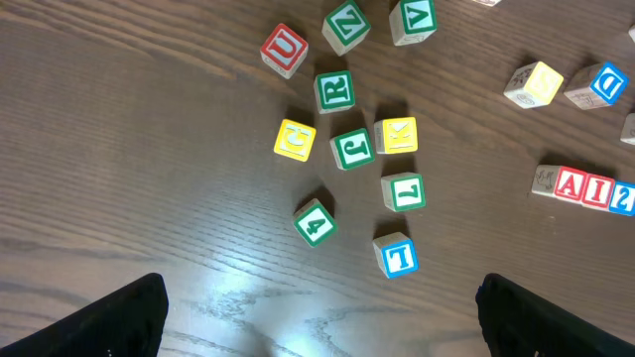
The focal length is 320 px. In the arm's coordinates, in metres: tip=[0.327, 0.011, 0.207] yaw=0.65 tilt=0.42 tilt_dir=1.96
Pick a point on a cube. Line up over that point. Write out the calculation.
Cube: pixel (395, 253)
Where the gripper would land: (292, 202)
Gap right in the picture ≈ 0.092 m
Gap up in the picture ≈ -0.042 m
Picture right, in the arm's axes = (cos(yaw), sin(yaw)) = (cos(0.65), sin(0.65)) = (0.796, 0.605)
Picture up, in the arm's axes = (-sin(yaw), cos(yaw)) = (-0.605, 0.796)
Move = gap right × picture right + gap up × picture up = 0.092 × (0.796, 0.605) + (-0.042) × (-0.605, 0.796) = (0.099, 0.022) m
Goal = tip + move = (0.327, 0.011) + (0.099, 0.022) = (0.426, 0.033) m
Length of the move = √(0.099² + 0.022²) = 0.101 m
Lined up already (within 0.02 m)? 0.101 ≥ 0.02, so no
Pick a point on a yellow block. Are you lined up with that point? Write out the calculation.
Yellow block: pixel (296, 134)
Where the gripper would land: (292, 202)
Gap right in the picture ≈ 0.002 m
Gap up in the picture ≈ 0.062 m
Picture right, in the arm's axes = (cos(yaw), sin(yaw)) = (cos(0.65), sin(0.65)) = (0.796, 0.605)
Picture up, in the arm's axes = (-sin(yaw), cos(yaw)) = (-0.605, 0.796)
Move = gap right × picture right + gap up × picture up = 0.002 × (0.796, 0.605) + 0.062 × (-0.605, 0.796) = (-0.036, 0.051) m
Goal = tip + move = (0.327, 0.011) + (-0.036, 0.051) = (0.291, 0.062) m
Length of the move = √((-0.036)² + 0.051²) = 0.062 m
Lined up (within 0.02 m)? 0.062 ≥ 0.02, so no
